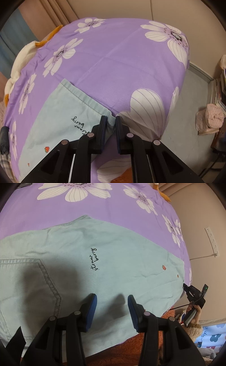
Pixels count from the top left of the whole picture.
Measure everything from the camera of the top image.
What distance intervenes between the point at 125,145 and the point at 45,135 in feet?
0.55

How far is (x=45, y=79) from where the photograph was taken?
0.782 ft

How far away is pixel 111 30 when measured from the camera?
0.25 metres

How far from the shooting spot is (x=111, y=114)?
0.12 m

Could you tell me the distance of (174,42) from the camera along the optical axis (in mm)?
153

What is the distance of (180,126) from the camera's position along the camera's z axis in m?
0.44

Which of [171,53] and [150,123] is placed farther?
[171,53]

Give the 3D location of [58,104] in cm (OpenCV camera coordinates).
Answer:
(-10.5, 1.5, 14.4)

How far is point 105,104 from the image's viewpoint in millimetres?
126

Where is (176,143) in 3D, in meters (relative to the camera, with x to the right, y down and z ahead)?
(0.422, 0.309, 0.402)

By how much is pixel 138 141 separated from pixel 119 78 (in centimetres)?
10.0

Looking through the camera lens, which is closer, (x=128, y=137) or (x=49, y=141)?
(x=128, y=137)

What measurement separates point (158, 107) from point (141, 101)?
0.03m

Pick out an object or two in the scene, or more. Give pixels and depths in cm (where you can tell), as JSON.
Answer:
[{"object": "grey floor", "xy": [188, 112]}, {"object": "orange-and-white plush", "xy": [25, 56]}, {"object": "pants", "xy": [63, 116], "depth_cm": 13.0}]

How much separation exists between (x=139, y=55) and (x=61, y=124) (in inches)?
7.53

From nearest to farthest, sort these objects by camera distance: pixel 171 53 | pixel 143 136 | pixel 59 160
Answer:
pixel 59 160
pixel 143 136
pixel 171 53

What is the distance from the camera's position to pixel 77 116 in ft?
0.41

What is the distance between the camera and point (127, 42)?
0.18 metres
